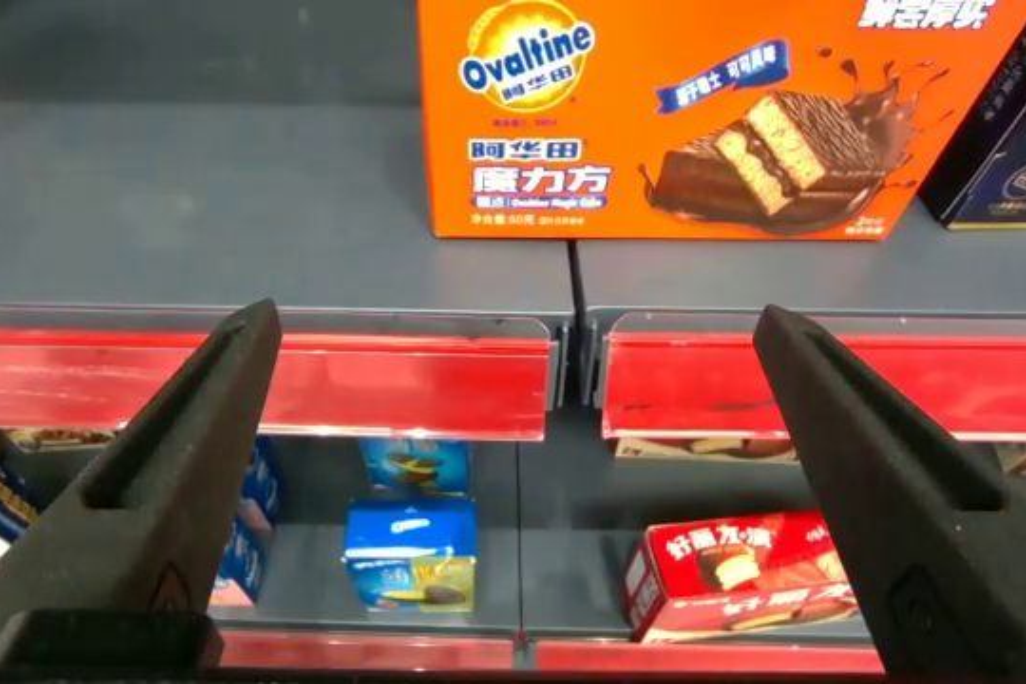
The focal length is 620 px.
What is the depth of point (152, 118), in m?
0.299
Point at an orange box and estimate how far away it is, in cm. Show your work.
Location: (681, 114)
Endpoints: (422, 120), (962, 120)
Span in pixels = 962 - 422 = 540 px
Real span: about 17.1 cm
Distance = focal length * real span / span in pixels = 620 * 17.1 / 540 = 19.6 cm
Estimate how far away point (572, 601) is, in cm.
55.3
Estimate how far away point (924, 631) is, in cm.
7.8
